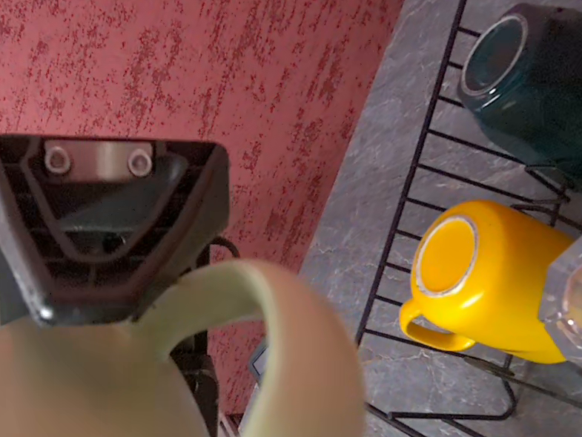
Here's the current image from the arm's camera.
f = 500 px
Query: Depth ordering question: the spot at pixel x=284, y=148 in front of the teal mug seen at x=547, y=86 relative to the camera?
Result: no
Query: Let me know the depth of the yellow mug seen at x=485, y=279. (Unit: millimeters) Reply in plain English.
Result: The yellow mug seen at x=485, y=279 is at a depth of 308 millimeters.
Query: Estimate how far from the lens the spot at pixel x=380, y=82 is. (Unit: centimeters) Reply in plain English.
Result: From the viewpoint of this photo, the spot at pixel x=380, y=82 is 73.7 centimeters away.
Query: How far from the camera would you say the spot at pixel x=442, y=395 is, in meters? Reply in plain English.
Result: The distance between the lens and the spot at pixel x=442, y=395 is 0.458 meters.
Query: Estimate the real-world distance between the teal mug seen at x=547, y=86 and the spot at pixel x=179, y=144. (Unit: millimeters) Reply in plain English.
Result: Taking depth into account, the teal mug seen at x=547, y=86 and the spot at pixel x=179, y=144 are 259 millimeters apart.
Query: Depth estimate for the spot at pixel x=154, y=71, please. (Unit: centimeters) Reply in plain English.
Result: The distance from the camera to the spot at pixel x=154, y=71 is 69.1 centimeters.
